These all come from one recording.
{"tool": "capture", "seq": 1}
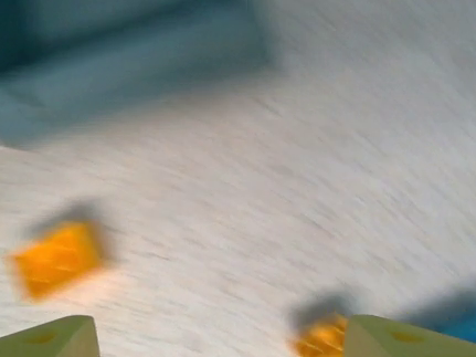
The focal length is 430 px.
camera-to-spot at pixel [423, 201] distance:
227 mm
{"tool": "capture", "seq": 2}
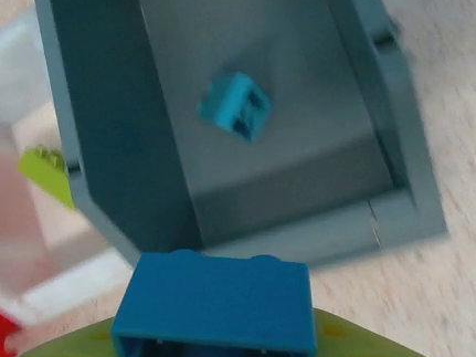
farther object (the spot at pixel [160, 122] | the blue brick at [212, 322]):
the spot at pixel [160, 122]
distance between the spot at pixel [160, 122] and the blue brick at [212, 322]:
238 mm
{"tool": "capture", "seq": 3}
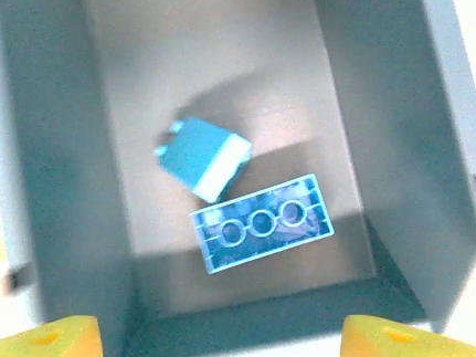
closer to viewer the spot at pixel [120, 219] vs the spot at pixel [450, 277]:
the spot at pixel [450, 277]
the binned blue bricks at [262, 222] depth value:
218 mm
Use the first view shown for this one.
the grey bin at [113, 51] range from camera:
196 mm
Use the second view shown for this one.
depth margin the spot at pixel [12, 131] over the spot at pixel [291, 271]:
276 mm
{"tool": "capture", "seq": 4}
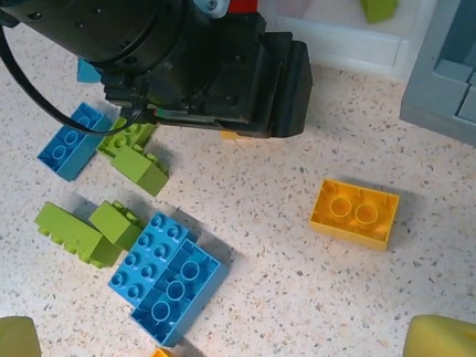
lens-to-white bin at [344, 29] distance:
299 mm
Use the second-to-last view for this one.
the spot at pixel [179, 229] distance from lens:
242 mm
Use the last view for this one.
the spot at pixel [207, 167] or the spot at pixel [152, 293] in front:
the spot at pixel [152, 293]
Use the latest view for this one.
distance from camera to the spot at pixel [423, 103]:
258 mm
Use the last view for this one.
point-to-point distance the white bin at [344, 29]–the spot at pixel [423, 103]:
80 mm
